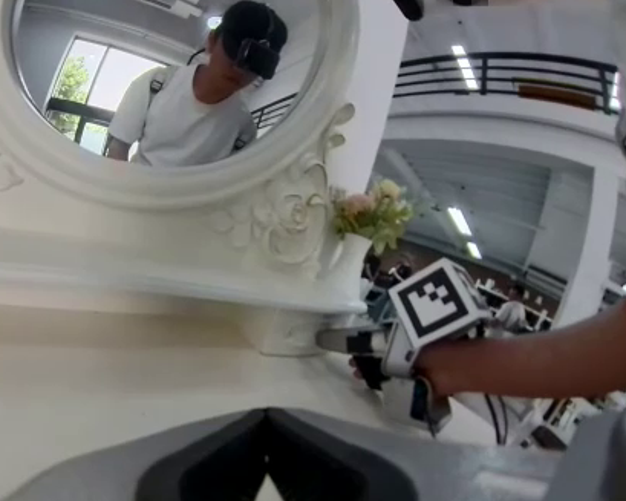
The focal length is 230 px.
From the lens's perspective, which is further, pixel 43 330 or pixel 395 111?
pixel 395 111

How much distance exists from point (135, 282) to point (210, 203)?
0.172m

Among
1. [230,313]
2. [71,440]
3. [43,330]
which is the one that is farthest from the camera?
[230,313]

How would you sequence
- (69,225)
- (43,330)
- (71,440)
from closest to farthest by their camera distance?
1. (71,440)
2. (43,330)
3. (69,225)

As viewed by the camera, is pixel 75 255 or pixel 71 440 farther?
pixel 75 255

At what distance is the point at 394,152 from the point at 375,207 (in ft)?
11.683

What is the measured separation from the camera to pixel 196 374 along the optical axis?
0.200m

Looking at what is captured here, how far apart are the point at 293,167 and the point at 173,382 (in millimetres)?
355

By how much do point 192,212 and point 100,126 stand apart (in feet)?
0.549

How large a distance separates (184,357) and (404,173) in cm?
435.4

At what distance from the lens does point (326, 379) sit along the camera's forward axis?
299 mm

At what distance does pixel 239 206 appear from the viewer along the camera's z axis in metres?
0.333

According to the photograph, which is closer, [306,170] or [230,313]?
[230,313]

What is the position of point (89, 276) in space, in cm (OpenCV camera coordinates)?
(-17.1, 1.3, 12.7)

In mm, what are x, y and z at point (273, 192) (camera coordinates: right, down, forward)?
(-61, -94, 367)

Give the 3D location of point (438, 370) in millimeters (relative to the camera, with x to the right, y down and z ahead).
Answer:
(138, 118, 218)

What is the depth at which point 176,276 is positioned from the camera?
20.4 centimetres

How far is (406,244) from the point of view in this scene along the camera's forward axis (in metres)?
6.074

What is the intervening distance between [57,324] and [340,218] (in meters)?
0.503

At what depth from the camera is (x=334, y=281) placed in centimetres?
48.9

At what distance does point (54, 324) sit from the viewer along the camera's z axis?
5.80 inches

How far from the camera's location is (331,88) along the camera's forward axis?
1.255ft

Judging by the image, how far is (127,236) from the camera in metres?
0.235
